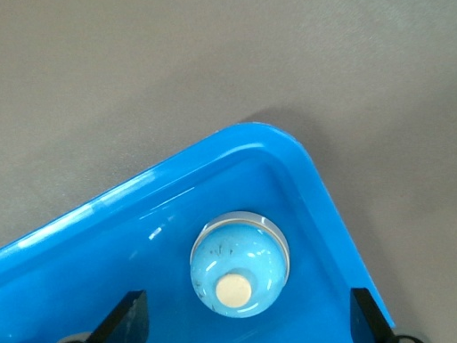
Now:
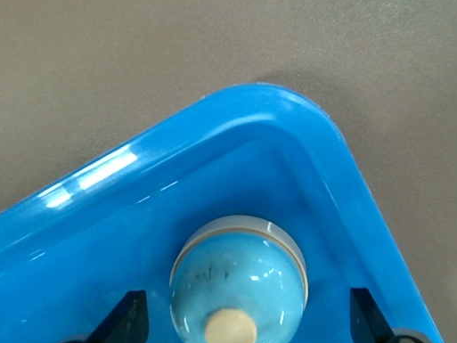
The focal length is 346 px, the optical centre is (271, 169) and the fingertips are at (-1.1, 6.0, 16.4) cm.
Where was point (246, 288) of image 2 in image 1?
[245, 261]
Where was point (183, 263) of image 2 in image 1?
[201, 243]
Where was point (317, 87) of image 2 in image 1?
[298, 120]
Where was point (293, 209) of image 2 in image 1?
[279, 207]
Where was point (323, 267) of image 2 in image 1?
[300, 248]
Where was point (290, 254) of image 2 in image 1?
[277, 239]
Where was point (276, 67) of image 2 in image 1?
[268, 105]
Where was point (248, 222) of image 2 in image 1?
[247, 216]
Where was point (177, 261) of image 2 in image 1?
[196, 243]
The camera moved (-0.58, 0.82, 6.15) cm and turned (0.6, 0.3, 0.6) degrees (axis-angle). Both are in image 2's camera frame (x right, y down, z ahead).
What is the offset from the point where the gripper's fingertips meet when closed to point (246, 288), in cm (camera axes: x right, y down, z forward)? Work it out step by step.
Match in image 1: (245, 261)
Lens distortion: small
With the camera's turn undone = (245, 261) rotated by (-0.6, -0.3, -0.6) degrees = (244, 265)
Shift in y = 265 - 288 = -23 px
Pixels from centre = 265 - 169 = 96 px
Depth = (focal length × move down - pixels from centre × move ahead) / shift = (346 × 0.82 - 96 × 6.15) / (-23) = (283.72 - 590.4) / (-23) = -306.68 / (-23) = 13.3 cm
Right of the camera = (x - centre x) × depth / focal length = (246 - 271) × 13.3 / 346 = -1.0 cm
Down from the camera = (y - centre y) × depth / focal length = (288 - 169) × 13.3 / 346 = 4.6 cm
From the fingertips = (right, down, depth) - fingertips = (-1.0, 4.6, 13.3) - (-1.1, 6.0, 16.4) = (0.1, -1.4, -3.1) cm
Is that point where the fingertips would close? maybe
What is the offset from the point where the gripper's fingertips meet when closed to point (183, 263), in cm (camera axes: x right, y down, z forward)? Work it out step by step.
Match in image 1: (201, 243)
Lens distortion: small
With the camera's turn undone = (201, 243) rotated by (-0.6, -0.3, -0.6) degrees = (200, 248)
Shift in x = 200 - 183 = 17 px
Pixels from centre = 200 - 271 = -71 px
Depth = (focal length × move right - pixels from centre × move ahead) / shift = (346 × (-0.58) - (-71) × 6.15) / 17 = (-200.68 - (-436.65)) / 17 = 235.97 / 17 = 13.9 cm
Right of the camera = (x - centre x) × depth / focal length = (183 - 271) × 13.9 / 346 = -3.5 cm
Down from the camera = (y - centre y) × depth / focal length = (263 - 169) × 13.9 / 346 = 3.8 cm
From the fingertips = (right, down, depth) - fingertips = (-3.5, 3.8, 13.9) - (-1.1, 6.0, 16.4) = (-2.4, -2.2, -2.5) cm
Is that point where the fingertips would close? no
